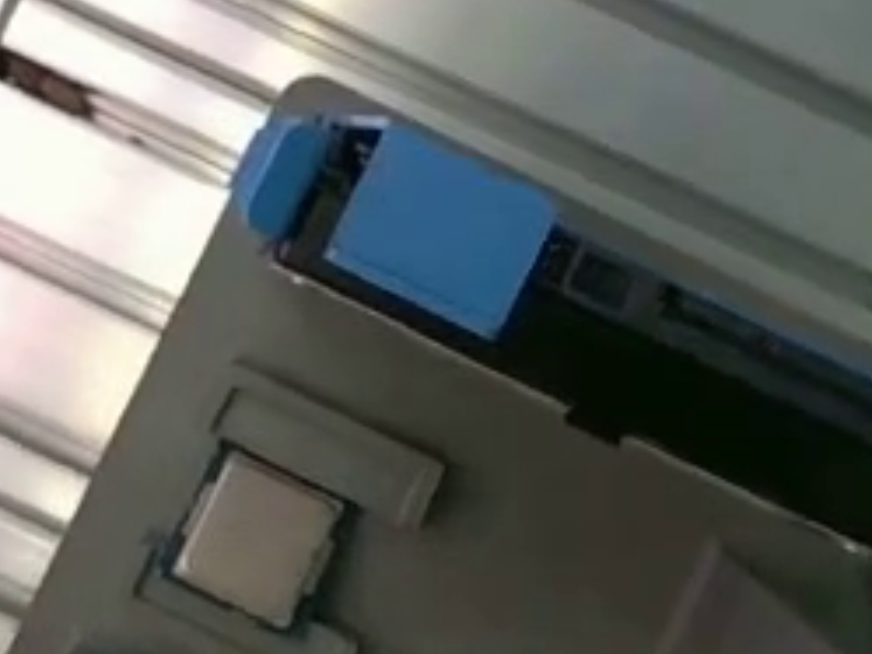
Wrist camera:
depth from camera for the square silver processor chip -> Roughly 12.9 inches
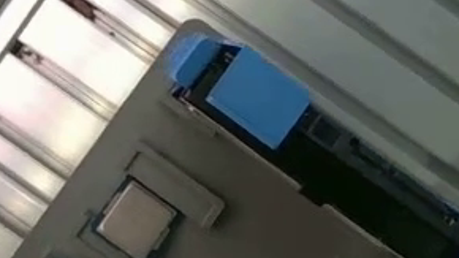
depth from camera for the square silver processor chip -> Roughly 12.9 inches
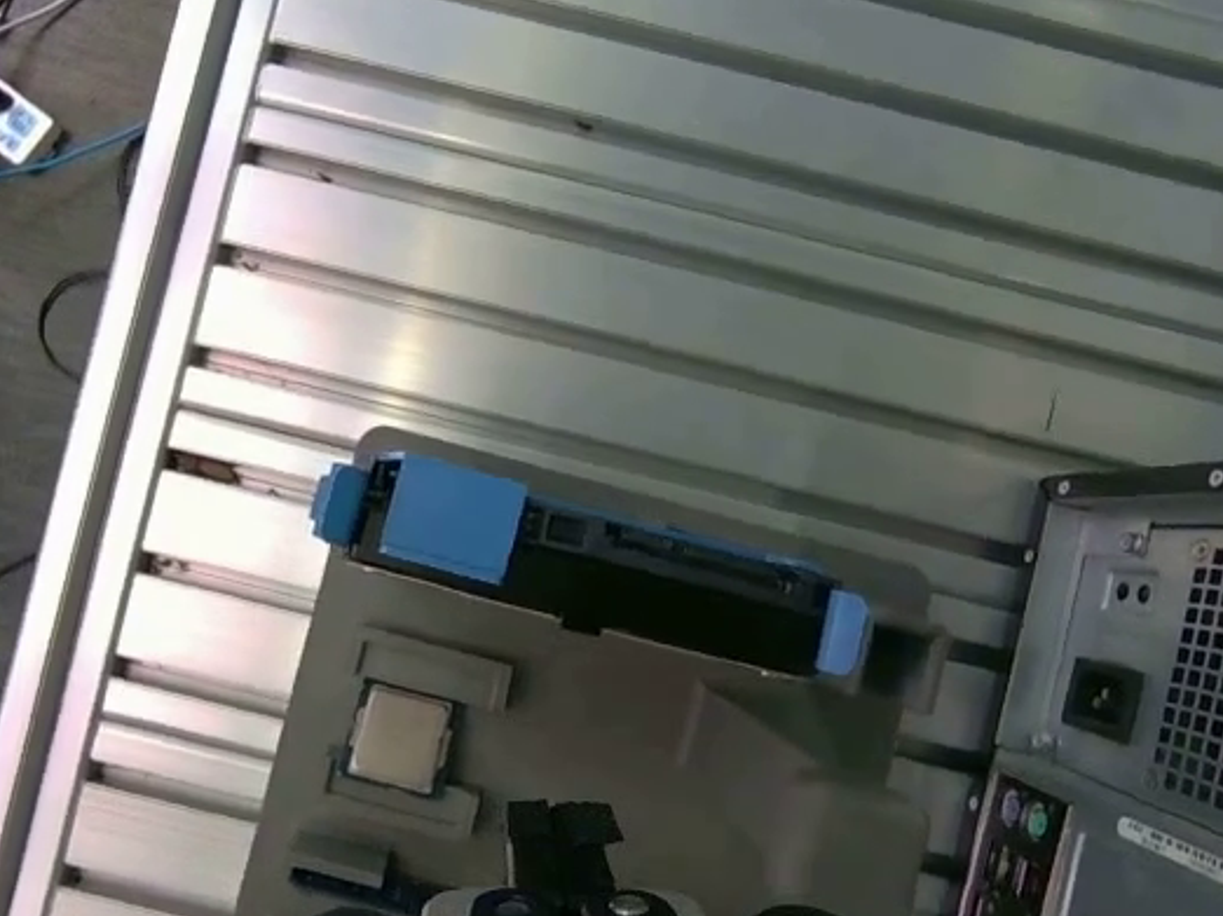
depth from camera for the square silver processor chip -> Roughly 12.8 inches
